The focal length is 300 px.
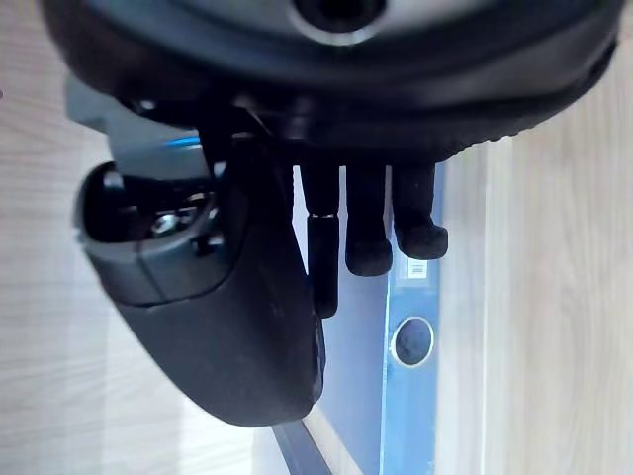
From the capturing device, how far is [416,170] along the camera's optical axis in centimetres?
12.0

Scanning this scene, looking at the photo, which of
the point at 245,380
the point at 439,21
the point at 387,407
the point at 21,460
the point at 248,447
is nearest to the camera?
the point at 439,21

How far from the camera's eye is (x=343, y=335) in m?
0.185

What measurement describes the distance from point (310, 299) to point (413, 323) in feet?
0.308

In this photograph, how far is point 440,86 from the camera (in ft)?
0.154

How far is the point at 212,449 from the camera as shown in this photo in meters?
0.427

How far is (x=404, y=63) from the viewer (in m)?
0.043

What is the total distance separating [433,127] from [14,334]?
479mm

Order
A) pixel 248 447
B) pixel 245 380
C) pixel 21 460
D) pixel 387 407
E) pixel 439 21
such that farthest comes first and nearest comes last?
pixel 248 447 > pixel 21 460 > pixel 387 407 > pixel 245 380 > pixel 439 21

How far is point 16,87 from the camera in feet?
1.119

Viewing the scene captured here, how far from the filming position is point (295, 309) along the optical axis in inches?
2.90

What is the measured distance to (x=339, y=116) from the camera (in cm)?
5.3

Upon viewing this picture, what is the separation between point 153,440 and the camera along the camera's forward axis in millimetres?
396

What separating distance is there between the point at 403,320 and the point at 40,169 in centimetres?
44.5

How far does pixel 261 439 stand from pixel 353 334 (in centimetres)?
38.0

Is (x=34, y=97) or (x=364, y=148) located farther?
(x=34, y=97)

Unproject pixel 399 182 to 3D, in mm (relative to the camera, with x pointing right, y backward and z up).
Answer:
(32, -123, 25)

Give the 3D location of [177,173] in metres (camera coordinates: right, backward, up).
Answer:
(-0.025, -0.052, 0.012)

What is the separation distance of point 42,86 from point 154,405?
0.421 meters

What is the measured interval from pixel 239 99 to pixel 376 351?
0.147 metres

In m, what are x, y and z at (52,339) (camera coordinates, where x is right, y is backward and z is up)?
(-0.316, -0.351, -0.112)

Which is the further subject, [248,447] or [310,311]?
[248,447]
